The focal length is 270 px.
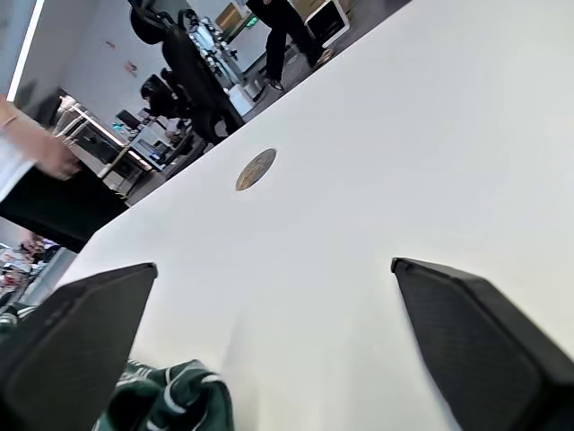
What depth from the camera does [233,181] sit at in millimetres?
306

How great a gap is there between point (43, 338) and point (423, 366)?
0.099 meters

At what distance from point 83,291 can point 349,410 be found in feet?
0.293

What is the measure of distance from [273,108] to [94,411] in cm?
35.7

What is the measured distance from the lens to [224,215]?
0.878 ft

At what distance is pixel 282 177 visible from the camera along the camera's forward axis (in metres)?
0.238

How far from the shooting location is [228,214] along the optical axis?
0.266 metres

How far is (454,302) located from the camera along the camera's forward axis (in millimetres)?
68

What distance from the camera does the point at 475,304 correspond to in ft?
0.201

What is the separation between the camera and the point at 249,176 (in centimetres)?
28.5

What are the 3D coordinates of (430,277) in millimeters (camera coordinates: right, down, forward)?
(42, 12, 78)

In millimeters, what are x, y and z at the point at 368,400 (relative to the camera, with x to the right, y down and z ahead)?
(28, 56, 91)

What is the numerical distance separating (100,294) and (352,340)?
8.5 cm

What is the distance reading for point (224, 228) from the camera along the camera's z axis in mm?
252

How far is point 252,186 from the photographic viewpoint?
268 millimetres

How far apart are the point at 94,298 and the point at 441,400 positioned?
0.098 m

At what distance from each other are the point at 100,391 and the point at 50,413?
0.050 feet

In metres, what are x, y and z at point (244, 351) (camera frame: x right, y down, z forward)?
(-0.021, 0.061, 0.141)
